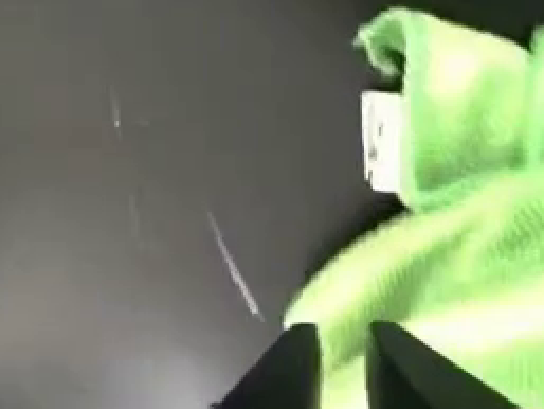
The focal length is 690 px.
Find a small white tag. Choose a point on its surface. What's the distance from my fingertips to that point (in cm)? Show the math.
Where the fingertips would meet: at (340, 350), depth ≈ 10.9 cm
Small white tag: at (382, 104), depth ≈ 16.6 cm
Ahead = object depth - fingertip depth = 16.6 - 10.9 = 5.7 cm
Right of the fingertips ≈ 1.5 cm
Down from the fingertips ≈ -4.9 cm
Straight-line distance = √(ahead² + right² + down²) = √(5.7² + 1.5² + (-4.9)²) = 7.7 cm
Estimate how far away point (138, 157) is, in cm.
19.5
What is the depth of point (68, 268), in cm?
22.4
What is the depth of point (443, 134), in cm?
14.9
